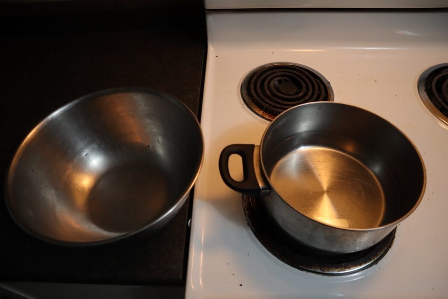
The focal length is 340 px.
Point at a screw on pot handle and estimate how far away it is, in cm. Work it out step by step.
Location: (248, 170)
Edge pixels: (229, 145), (260, 196)
Apparent size = sqrt((260 - 229)^2 + (196 - 145)^2) = 60 px
Physical size ≈ 7.5 cm
Depth = focal length * physical size / apparent size = 340 * 7.5 / 60 = 42.5 cm
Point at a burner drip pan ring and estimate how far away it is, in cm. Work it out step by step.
Location: (305, 251)
Edge pixels: (249, 226), (376, 262)
Apparent size = sqrt((376 - 249)^2 + (262 - 226)^2) = 132 px
Physical size ≈ 17.6 cm
Depth = focal length * physical size / apparent size = 340 * 17.6 / 132 = 45.3 cm
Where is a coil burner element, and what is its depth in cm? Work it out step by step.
Location: (283, 88)
Edge pixels: (241, 93), (329, 83)
Apparent size = sqrt((329 - 241)^2 + (93 - 83)^2) = 89 px
Physical size ≈ 16.2 cm
Depth = focal length * physical size / apparent size = 340 * 16.2 / 89 = 61.9 cm
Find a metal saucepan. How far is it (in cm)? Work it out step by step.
Location: (332, 175)
Edge pixels: (219, 157), (424, 189)
Apparent size = sqrt((424 - 219)^2 + (189 - 157)^2) = 207 px
Physical size ≈ 31.5 cm
Depth = focal length * physical size / apparent size = 340 * 31.5 / 207 = 51.7 cm
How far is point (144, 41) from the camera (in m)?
0.73
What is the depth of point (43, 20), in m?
0.73
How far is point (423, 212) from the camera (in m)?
0.48
